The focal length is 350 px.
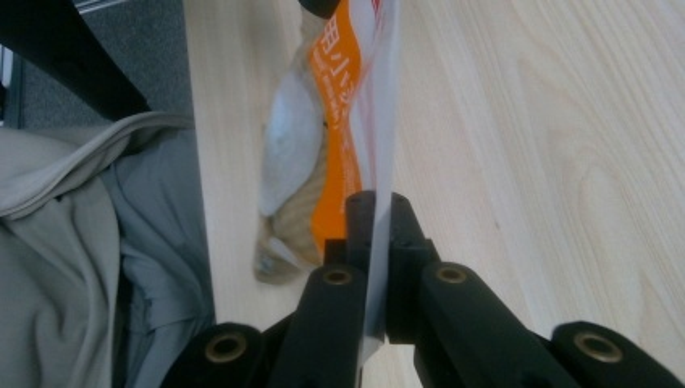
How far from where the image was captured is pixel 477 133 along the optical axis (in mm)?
240

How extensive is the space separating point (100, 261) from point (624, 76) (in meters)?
0.41

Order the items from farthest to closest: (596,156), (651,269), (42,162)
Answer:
(42,162) > (596,156) > (651,269)

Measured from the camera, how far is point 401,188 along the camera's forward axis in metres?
0.24

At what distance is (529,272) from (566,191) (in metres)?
0.06

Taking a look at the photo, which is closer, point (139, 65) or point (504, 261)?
point (504, 261)

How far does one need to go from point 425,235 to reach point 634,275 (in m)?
0.12

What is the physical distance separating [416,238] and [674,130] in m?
0.25

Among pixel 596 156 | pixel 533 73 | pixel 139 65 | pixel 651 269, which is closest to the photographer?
pixel 651 269

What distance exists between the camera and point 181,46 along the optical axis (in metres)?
1.02

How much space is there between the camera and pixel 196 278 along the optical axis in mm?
287

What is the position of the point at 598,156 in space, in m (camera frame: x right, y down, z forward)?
(0.166, -0.024, 0.226)

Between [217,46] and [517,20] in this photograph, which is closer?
[517,20]

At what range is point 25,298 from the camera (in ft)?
0.79

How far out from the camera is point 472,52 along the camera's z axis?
257 millimetres

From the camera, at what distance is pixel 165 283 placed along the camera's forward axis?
26.9 cm

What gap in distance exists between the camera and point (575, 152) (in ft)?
0.75

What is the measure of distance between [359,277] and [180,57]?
1.14 m

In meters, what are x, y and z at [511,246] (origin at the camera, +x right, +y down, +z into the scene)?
(0.105, 0.033, 0.218)

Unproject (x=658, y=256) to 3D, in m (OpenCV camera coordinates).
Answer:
(0.187, 0.037, 0.206)

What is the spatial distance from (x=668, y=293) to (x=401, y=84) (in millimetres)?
206

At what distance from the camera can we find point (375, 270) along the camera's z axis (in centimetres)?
7.9

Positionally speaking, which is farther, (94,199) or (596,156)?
(94,199)
